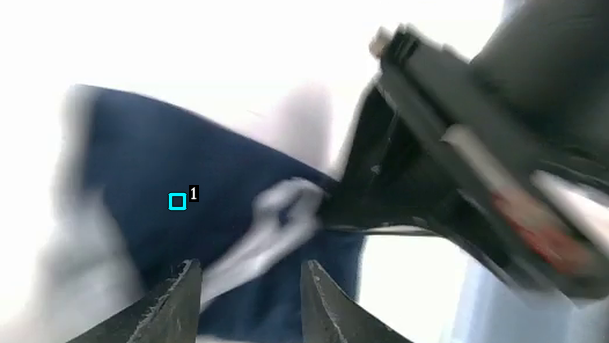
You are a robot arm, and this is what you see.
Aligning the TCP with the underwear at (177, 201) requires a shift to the left.
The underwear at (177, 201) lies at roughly 17.8 centimeters from the camera.
